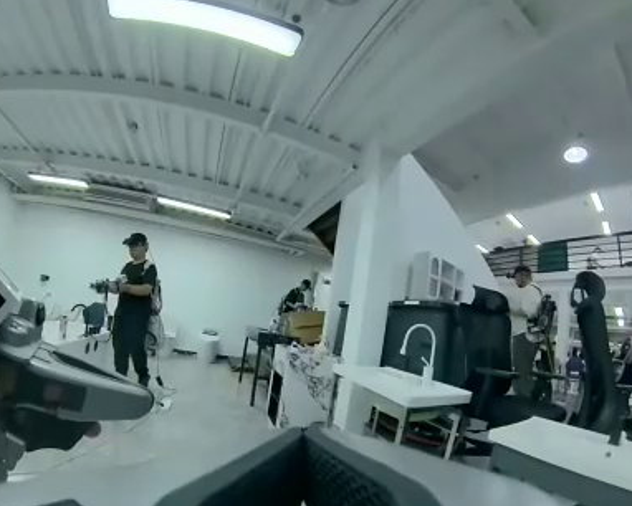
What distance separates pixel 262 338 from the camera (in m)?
2.520

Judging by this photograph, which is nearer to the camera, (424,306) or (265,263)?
(424,306)

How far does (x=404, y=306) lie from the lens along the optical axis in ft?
5.856

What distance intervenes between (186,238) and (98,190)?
1.891 meters

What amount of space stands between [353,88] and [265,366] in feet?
12.090

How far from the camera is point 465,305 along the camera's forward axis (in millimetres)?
1446

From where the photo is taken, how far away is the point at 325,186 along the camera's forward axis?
3168mm

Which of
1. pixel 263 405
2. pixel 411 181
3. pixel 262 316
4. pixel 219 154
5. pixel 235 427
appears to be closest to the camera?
pixel 235 427

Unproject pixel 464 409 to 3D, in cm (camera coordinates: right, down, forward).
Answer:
(80.4, 79.0, 103.5)

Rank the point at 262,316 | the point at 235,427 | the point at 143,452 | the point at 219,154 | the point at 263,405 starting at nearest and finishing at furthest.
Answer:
the point at 143,452, the point at 235,427, the point at 263,405, the point at 219,154, the point at 262,316

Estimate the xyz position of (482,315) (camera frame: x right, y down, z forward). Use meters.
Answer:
(1.097, 0.364, 1.427)

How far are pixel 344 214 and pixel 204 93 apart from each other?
196.1 cm

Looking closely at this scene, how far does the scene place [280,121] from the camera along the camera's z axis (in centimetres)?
230.2

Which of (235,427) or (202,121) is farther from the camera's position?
(202,121)

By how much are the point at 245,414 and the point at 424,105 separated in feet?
10.360

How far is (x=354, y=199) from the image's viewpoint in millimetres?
3041

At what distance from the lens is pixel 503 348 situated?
4.315 ft

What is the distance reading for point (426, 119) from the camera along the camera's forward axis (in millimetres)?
1750

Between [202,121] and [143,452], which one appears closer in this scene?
[143,452]

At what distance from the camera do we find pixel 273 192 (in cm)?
383.9

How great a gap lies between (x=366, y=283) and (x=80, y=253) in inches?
211.05

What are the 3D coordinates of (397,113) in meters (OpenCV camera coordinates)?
(0.698, -1.231, 2.057)

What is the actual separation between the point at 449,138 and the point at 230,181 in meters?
4.615
